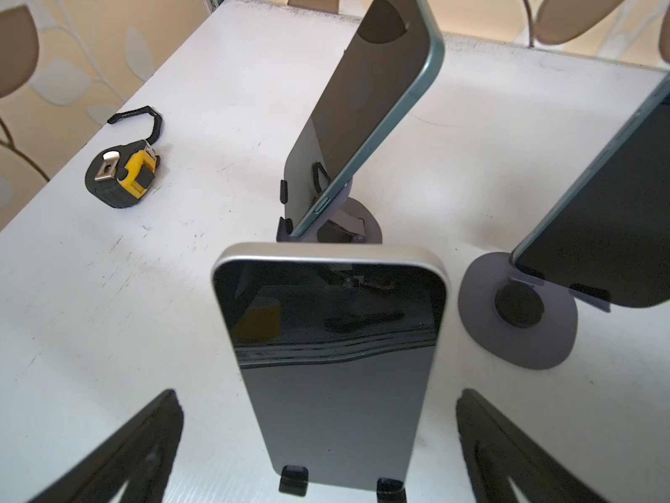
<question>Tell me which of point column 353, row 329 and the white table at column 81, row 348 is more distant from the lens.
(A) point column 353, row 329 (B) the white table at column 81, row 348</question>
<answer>B</answer>
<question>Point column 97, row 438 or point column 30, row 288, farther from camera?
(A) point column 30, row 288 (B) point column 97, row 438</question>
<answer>A</answer>
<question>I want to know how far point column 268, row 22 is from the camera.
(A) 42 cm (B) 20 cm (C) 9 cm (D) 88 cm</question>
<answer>A</answer>
